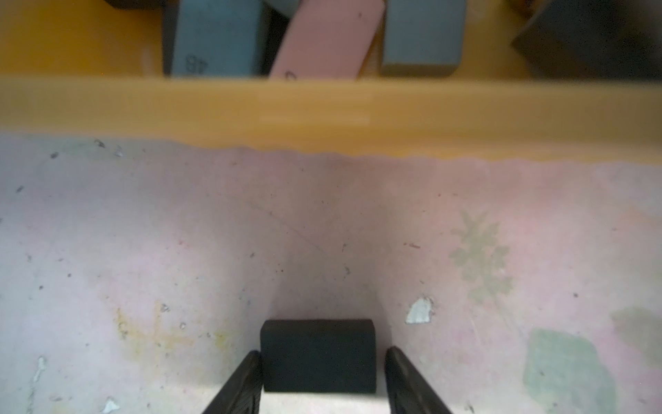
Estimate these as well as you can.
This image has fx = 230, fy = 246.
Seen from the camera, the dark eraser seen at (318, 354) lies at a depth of 8.6 cm.
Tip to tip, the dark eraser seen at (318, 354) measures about 4.3 cm.
